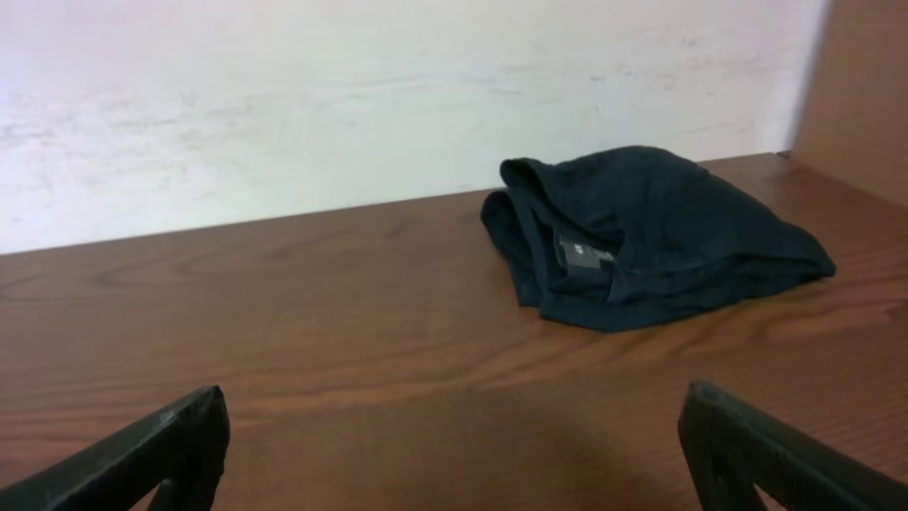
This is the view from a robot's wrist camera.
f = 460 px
The side of the gripper that the navy garment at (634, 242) is on is the right.
